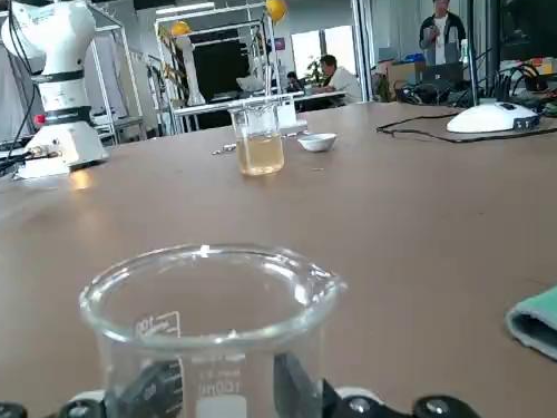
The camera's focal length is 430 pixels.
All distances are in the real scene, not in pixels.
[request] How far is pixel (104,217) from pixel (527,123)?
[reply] 63.9 centimeters.
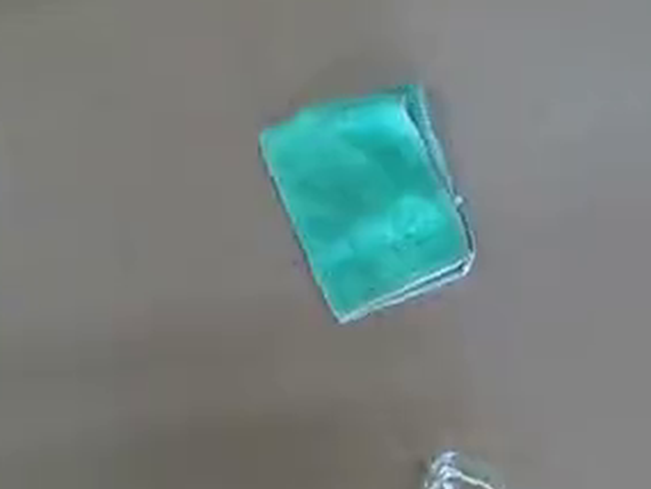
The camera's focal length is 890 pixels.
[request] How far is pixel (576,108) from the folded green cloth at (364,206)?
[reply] 16.6 centimeters.
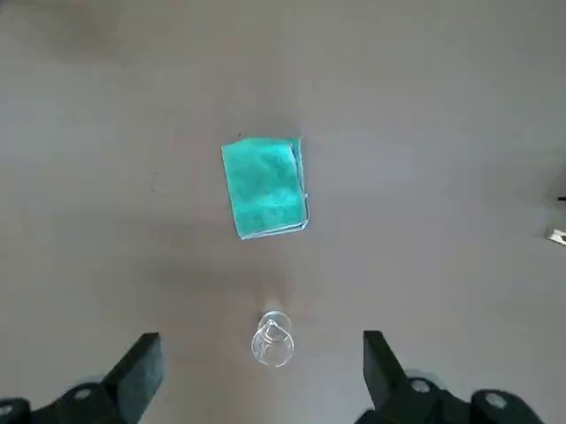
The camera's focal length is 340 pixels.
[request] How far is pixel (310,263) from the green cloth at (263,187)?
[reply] 14.0 centimeters.
